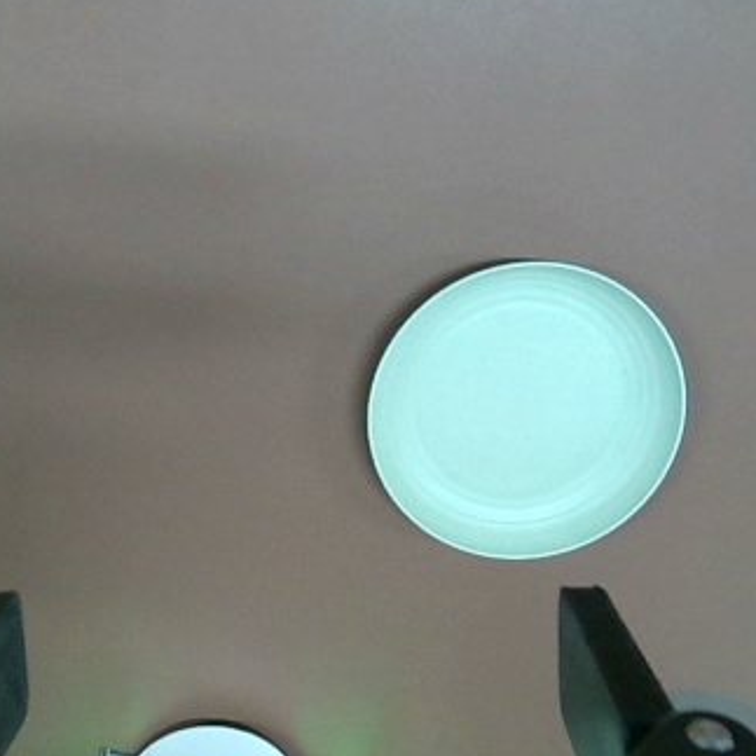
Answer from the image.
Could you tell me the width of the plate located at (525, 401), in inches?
I'd say 8.8 inches.
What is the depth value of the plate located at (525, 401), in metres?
Close to 0.649 metres.
